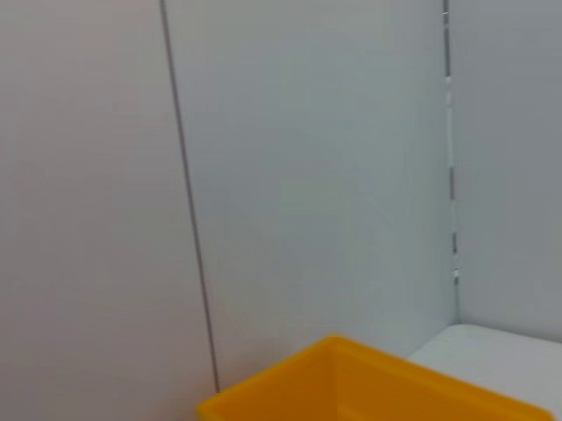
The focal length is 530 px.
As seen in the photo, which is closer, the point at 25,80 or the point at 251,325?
the point at 25,80

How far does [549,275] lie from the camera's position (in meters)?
0.644

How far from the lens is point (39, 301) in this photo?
0.342 m

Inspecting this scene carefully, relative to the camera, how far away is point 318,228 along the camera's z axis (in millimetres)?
521

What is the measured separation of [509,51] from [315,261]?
34.2 cm

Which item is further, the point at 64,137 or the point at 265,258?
the point at 265,258

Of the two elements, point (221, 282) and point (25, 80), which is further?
point (221, 282)

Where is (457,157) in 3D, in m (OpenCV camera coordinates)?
(0.234, -0.071, 0.689)

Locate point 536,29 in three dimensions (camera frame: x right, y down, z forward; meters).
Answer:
(0.289, -0.204, 0.597)

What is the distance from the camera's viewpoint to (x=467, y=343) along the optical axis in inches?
26.12

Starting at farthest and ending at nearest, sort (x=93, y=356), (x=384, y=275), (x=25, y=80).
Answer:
(x=384, y=275) > (x=93, y=356) > (x=25, y=80)

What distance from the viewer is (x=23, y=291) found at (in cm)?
33.4

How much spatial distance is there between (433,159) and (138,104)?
40.6 cm

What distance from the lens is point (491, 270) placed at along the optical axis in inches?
27.26

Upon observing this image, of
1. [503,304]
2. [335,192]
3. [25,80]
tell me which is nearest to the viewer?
[25,80]

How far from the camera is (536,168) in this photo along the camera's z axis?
2.060ft

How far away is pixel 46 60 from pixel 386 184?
37.9 cm

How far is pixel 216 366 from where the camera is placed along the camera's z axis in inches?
17.60

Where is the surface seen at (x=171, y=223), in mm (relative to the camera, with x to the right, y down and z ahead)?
(-78, 8, 404)

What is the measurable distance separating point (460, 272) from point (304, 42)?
40.0 centimetres

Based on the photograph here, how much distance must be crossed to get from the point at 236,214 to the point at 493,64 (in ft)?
1.272

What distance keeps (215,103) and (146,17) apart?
8.1cm

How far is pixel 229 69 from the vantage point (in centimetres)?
42.9
